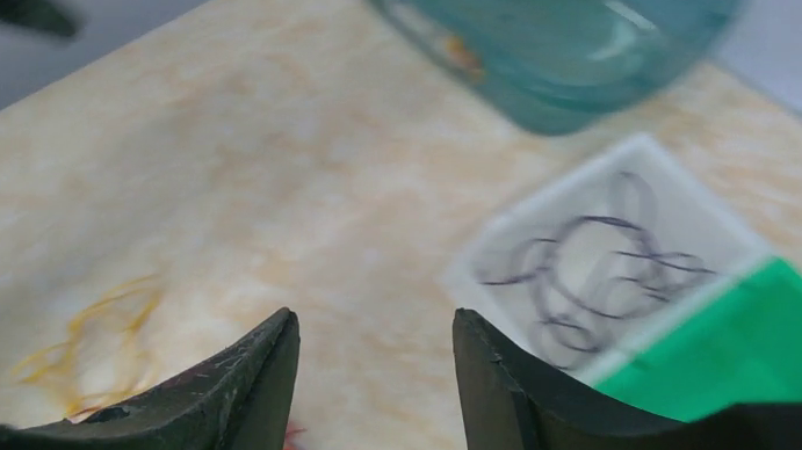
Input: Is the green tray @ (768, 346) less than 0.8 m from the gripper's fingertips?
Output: Yes
